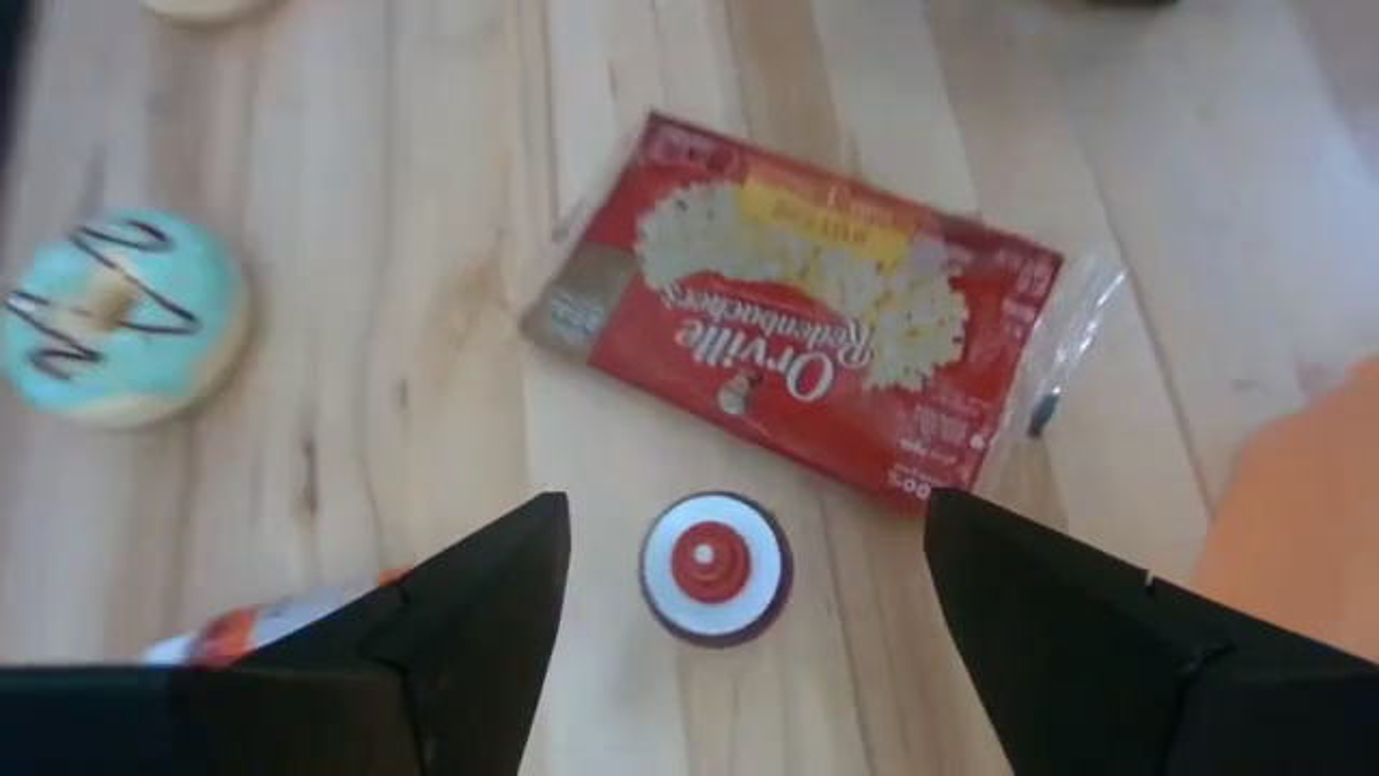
Tell me how long the red popcorn bag is, end to end.
Answer:
6.9 inches
Which of these is closer to the viewer: the red popcorn bag or the white cap?
Answer:
The white cap
